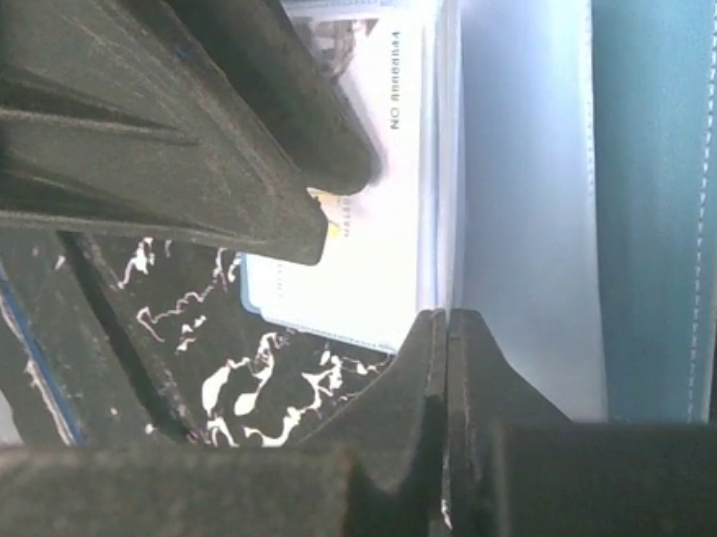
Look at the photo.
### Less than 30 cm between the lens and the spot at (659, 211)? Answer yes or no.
yes

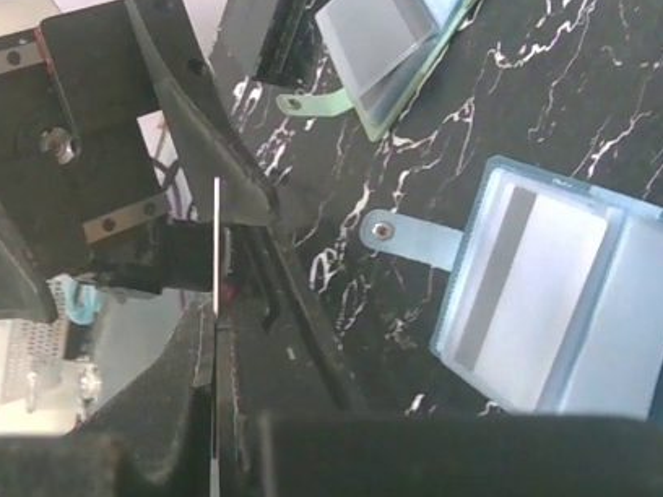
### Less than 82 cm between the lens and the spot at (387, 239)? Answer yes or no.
yes

